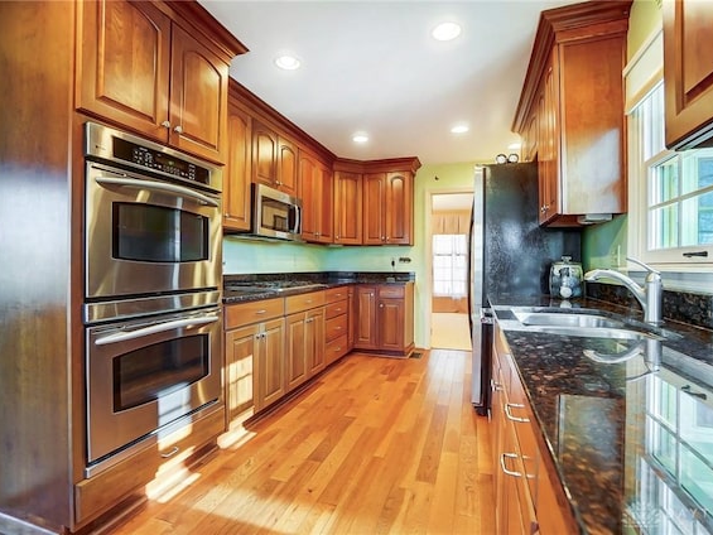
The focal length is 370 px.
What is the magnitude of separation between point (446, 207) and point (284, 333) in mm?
5791

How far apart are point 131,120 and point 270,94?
146 centimetres

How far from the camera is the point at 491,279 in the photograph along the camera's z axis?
262 centimetres

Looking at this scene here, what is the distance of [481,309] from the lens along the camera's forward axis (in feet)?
8.58

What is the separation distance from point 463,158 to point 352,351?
2724mm

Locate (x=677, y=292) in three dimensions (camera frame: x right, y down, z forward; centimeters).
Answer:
(125, 10, 142)

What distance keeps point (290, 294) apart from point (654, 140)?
241cm

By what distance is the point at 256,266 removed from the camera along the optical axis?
3521 mm

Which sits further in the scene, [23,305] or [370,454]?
[370,454]

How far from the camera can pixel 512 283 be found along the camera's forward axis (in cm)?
261

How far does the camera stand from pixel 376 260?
4.89 m

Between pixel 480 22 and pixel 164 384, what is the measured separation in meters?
2.43

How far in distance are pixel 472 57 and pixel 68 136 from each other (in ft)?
7.06

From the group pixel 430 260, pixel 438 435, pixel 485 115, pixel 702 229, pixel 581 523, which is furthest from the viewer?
pixel 430 260

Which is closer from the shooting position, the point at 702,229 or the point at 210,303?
the point at 702,229

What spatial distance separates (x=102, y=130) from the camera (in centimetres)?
144

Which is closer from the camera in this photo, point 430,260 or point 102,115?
point 102,115

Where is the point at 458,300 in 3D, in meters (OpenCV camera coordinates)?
(2.29, 0.75, 8.15)

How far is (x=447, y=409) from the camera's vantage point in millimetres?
2765

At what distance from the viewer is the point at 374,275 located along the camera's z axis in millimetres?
4846

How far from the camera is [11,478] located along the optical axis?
149 cm

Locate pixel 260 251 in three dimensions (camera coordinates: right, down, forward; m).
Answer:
(-0.94, -0.15, 3.58)

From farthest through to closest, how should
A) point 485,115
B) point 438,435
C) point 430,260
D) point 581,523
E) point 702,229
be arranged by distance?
point 430,260 > point 485,115 > point 438,435 > point 702,229 > point 581,523
